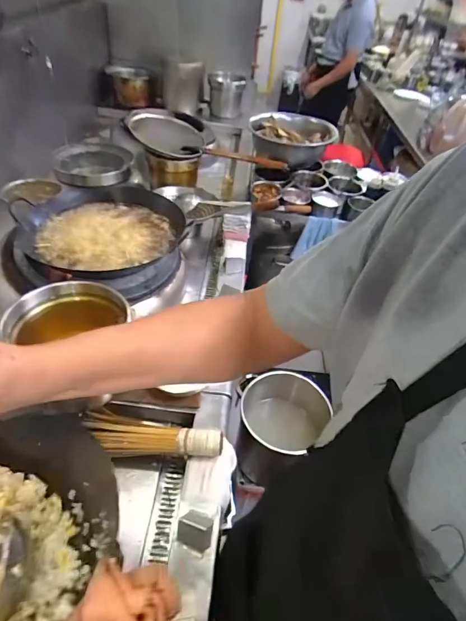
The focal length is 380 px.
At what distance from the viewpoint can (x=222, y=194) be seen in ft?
5.290

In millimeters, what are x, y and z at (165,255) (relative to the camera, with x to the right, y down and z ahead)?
(-184, -149, 1025)

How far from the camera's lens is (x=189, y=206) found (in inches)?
51.46

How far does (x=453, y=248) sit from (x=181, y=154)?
1.271 metres

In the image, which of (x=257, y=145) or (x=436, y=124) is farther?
(x=436, y=124)

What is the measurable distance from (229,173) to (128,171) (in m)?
0.531

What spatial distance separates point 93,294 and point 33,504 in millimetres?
414

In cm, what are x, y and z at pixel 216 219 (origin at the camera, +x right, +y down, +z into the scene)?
(-5.9, -32.3, 133.4)

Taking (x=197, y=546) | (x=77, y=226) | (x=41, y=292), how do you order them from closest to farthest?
1. (x=197, y=546)
2. (x=41, y=292)
3. (x=77, y=226)

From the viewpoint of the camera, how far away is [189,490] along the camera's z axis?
2.346 ft

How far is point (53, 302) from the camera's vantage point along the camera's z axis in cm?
79.1

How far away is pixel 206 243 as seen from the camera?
4.449 feet

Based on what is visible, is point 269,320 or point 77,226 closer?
point 269,320

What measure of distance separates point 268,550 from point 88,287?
617mm

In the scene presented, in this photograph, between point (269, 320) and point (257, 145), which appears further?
point (257, 145)

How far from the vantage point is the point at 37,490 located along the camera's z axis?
577 mm

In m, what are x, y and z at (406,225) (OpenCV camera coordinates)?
(0.121, -0.059, 0.262)

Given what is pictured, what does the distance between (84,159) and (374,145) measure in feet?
5.763

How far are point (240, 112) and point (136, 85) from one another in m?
0.585

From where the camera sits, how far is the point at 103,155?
4.793 feet

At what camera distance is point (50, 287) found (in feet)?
2.560

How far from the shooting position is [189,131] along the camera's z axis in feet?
4.974

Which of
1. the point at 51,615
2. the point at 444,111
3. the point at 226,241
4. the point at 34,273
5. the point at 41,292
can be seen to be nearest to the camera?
the point at 51,615
